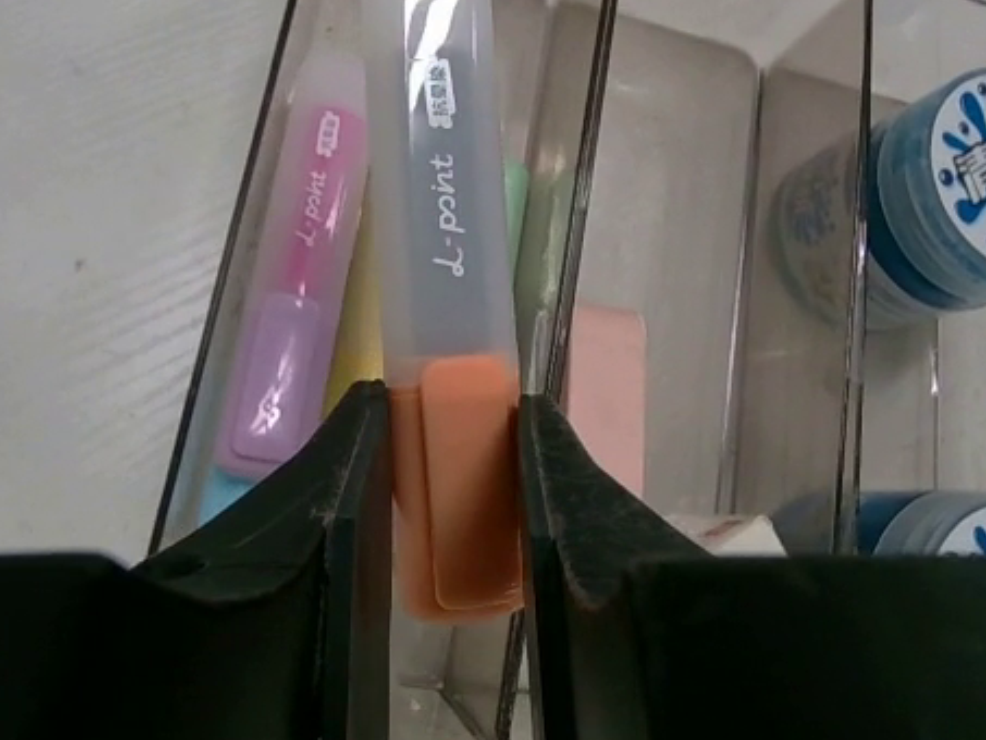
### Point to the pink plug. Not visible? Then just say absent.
absent

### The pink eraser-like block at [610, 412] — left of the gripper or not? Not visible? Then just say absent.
no

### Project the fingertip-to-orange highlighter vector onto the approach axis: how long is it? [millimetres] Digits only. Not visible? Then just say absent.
25

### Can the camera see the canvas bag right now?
no

